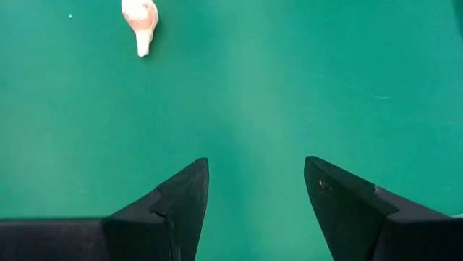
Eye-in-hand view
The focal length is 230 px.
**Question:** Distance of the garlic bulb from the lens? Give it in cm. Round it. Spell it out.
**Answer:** Twenty-seven centimetres

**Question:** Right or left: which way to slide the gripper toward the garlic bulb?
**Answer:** Left

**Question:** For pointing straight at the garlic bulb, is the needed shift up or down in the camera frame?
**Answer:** Up

